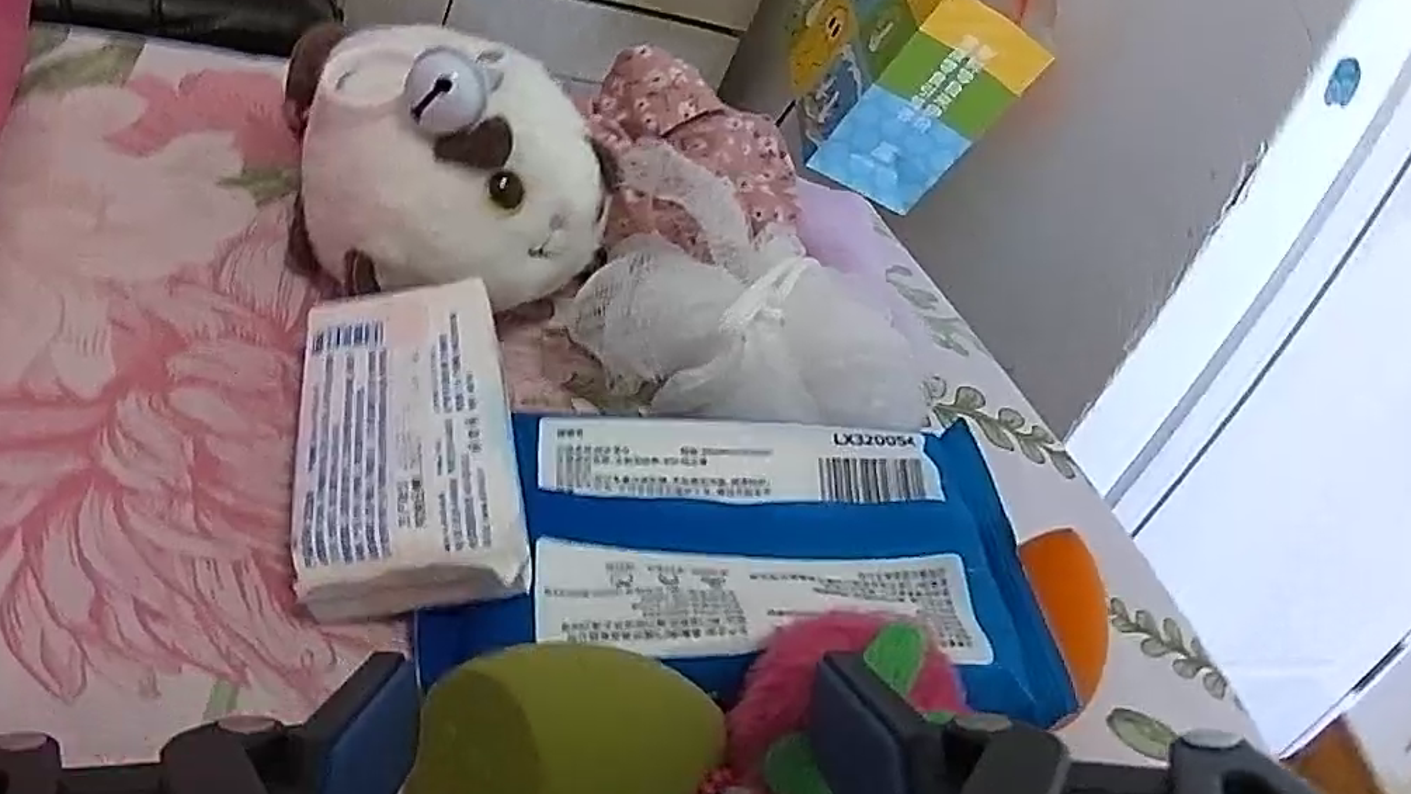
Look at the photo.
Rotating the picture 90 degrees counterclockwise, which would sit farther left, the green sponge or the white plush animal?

The white plush animal

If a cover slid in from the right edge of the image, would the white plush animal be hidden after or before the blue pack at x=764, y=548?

After

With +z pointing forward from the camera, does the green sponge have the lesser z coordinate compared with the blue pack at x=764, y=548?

Yes

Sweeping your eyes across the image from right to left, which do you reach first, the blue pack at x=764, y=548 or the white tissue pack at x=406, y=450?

The blue pack

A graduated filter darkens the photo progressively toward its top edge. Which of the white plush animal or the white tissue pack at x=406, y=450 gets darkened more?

The white plush animal

